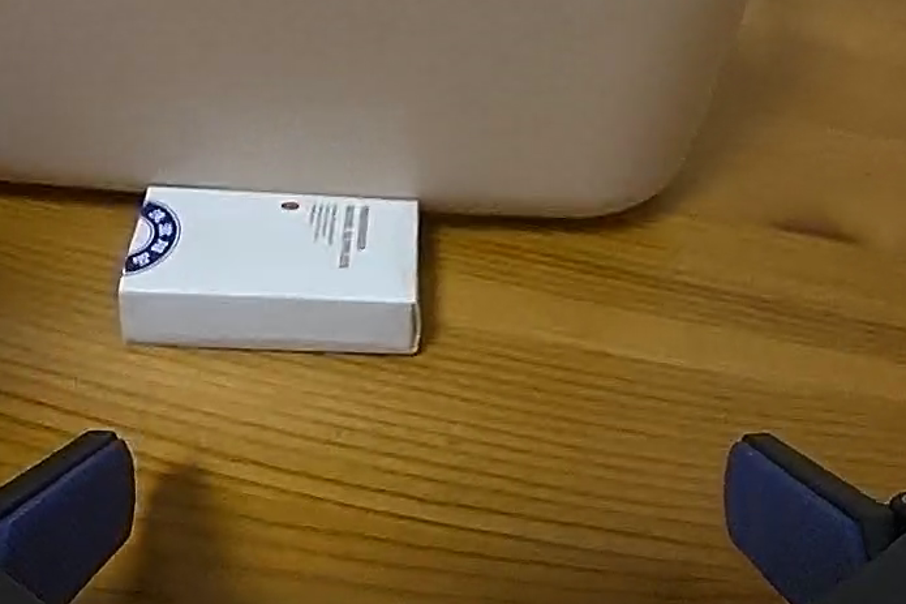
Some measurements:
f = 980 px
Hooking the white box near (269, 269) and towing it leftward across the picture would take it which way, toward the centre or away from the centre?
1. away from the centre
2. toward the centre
1.
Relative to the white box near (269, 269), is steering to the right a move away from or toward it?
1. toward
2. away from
2.
